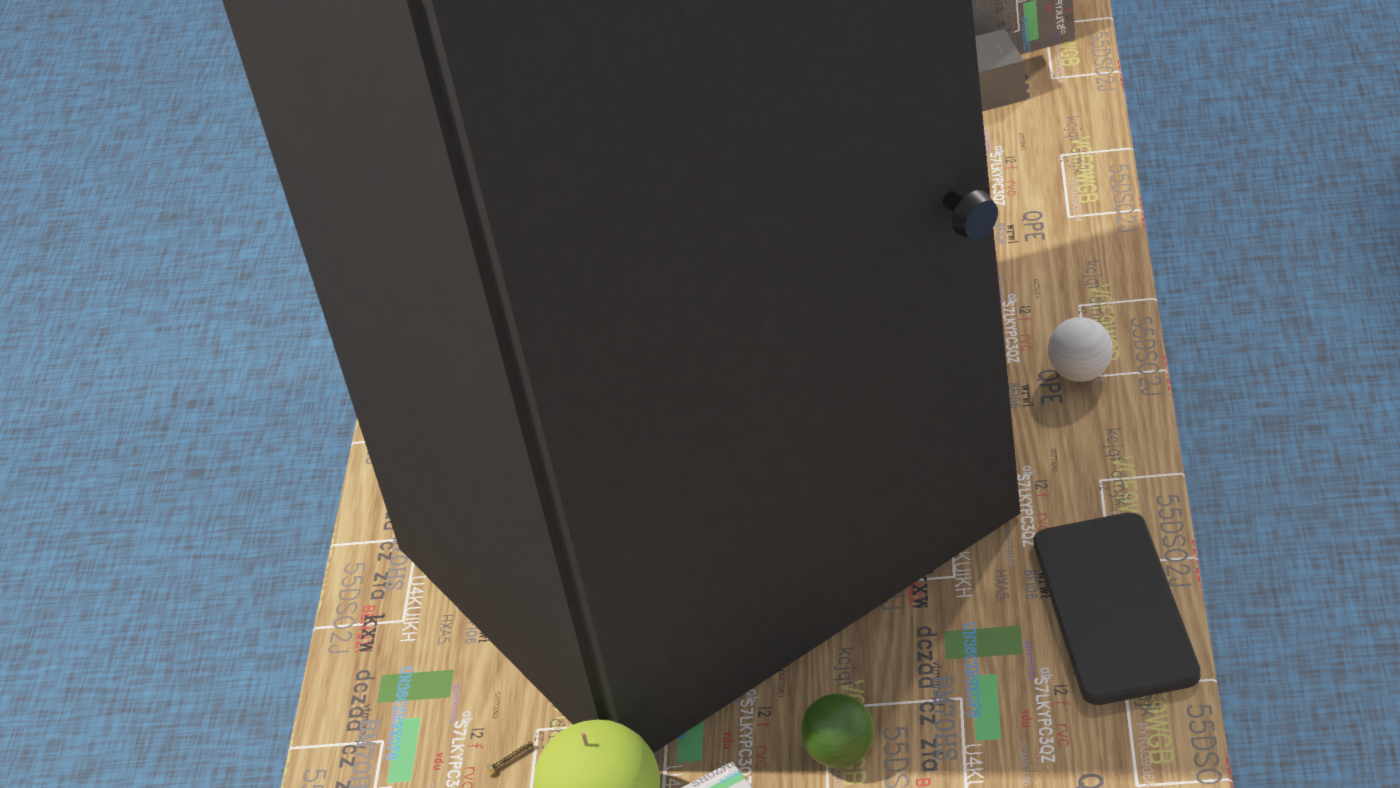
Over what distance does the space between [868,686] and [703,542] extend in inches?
6.20

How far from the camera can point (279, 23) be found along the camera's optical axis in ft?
4.36

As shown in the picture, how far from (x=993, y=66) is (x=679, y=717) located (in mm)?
652

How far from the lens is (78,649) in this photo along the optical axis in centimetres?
276.4

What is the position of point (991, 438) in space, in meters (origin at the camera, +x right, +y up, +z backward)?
(0.178, -0.027, -1.549)

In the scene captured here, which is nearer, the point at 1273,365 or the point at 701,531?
the point at 701,531

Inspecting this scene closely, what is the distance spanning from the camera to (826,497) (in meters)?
1.48

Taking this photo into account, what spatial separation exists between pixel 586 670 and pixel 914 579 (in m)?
0.23

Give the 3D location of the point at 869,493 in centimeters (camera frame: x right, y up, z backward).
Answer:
(10.1, -5.9, -150.4)

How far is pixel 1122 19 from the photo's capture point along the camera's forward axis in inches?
132.60

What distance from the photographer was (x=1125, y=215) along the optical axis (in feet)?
5.97

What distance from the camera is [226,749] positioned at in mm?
2619

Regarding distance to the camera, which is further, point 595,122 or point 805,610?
point 805,610

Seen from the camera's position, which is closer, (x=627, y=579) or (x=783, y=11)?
(x=783, y=11)

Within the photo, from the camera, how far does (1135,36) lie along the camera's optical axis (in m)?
3.33

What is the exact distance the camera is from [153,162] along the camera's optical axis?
3.46 m

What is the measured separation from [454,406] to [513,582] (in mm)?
131
